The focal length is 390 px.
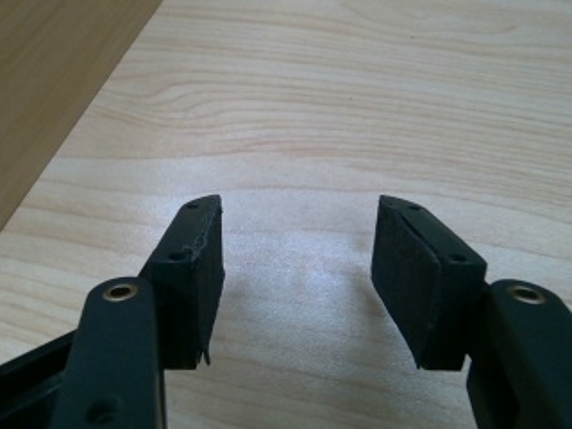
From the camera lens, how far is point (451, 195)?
0.131 m

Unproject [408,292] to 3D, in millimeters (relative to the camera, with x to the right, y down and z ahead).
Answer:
(25, 16, 81)

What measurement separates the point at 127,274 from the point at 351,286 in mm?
67

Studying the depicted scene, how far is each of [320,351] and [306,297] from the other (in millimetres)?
15

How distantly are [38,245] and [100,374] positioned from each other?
9.0 cm

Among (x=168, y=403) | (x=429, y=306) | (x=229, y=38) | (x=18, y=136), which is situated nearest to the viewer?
(x=429, y=306)

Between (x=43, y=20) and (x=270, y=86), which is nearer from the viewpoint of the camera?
(x=43, y=20)

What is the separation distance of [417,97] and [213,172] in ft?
0.279

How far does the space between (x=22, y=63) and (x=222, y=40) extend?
0.083 metres

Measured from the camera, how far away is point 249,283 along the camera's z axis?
115mm

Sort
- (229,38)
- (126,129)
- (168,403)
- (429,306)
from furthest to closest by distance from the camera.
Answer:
(229,38) > (126,129) > (168,403) > (429,306)

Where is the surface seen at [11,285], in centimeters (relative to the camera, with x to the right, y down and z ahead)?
(-8.4, 2.2, 11.4)

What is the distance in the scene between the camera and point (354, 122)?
148mm

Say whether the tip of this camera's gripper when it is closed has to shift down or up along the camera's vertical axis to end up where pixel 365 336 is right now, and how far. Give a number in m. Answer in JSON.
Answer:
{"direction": "down", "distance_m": 0.027}

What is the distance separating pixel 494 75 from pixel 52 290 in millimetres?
180

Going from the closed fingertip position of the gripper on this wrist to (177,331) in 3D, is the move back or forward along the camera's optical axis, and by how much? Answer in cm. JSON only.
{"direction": "back", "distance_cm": 4.0}

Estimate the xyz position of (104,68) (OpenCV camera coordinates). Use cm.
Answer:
(-7.5, -6.0, 15.7)

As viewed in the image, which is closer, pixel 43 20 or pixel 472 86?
pixel 43 20

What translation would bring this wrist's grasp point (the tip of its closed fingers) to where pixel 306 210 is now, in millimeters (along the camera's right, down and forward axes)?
(3, -8, 16)

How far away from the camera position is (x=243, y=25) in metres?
0.178

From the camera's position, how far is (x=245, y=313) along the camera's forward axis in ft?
0.363

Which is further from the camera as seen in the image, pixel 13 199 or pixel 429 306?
pixel 13 199

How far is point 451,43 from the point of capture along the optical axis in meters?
0.171

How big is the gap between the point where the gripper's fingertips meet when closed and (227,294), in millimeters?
27

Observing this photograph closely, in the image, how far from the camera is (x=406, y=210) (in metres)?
0.090

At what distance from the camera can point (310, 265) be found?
11.8cm

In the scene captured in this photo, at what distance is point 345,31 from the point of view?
17.6 cm
